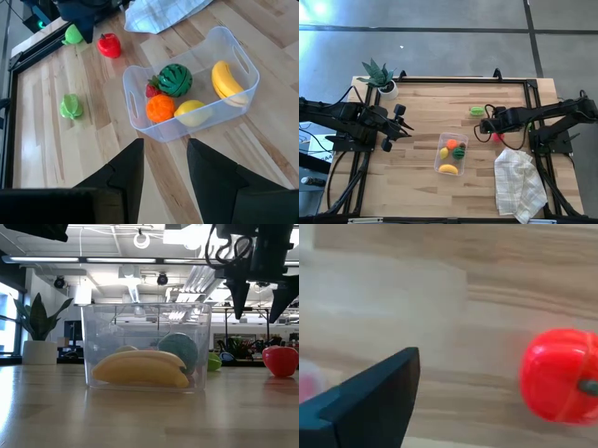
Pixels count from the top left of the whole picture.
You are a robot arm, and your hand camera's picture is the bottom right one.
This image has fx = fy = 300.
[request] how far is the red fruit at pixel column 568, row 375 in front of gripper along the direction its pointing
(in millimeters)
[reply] 40
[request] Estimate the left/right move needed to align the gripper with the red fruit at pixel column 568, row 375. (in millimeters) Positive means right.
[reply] +33
